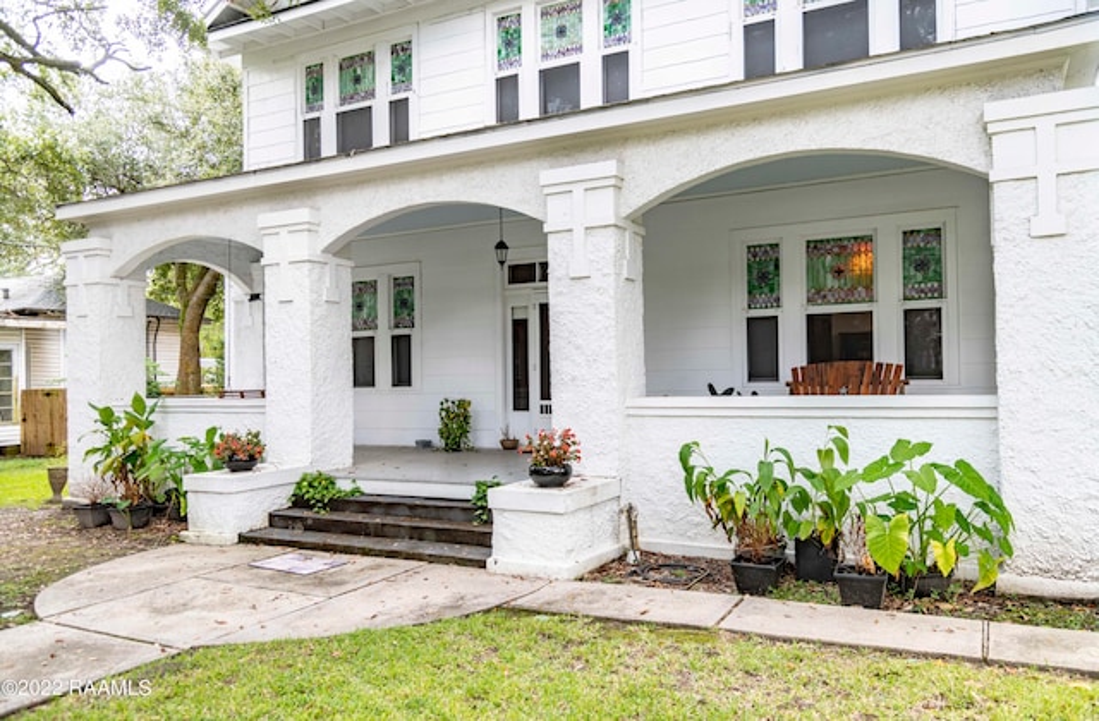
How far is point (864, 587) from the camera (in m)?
5.29
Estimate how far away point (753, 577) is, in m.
5.67
